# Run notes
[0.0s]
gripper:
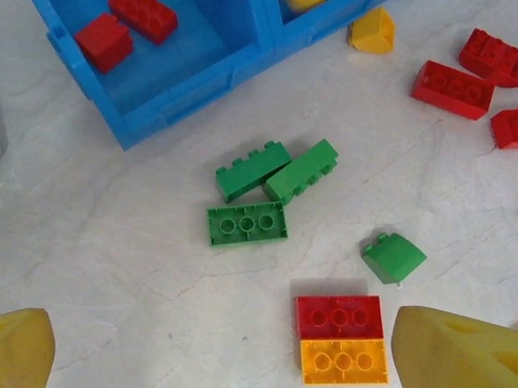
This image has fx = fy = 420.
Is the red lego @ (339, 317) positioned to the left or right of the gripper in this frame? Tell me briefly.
Going by the photo, right.

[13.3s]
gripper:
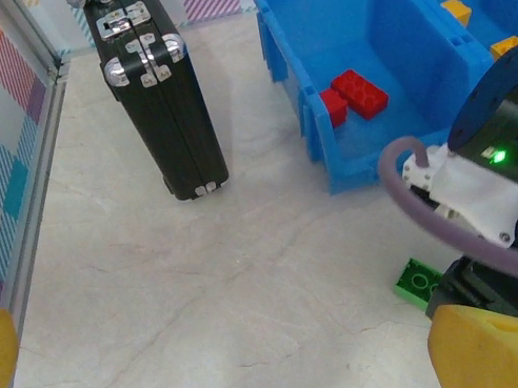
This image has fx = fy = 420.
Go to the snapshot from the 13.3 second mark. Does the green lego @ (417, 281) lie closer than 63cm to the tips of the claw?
yep

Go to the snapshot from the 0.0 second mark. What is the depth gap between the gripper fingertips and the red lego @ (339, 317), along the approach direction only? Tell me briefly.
17.0cm ahead.

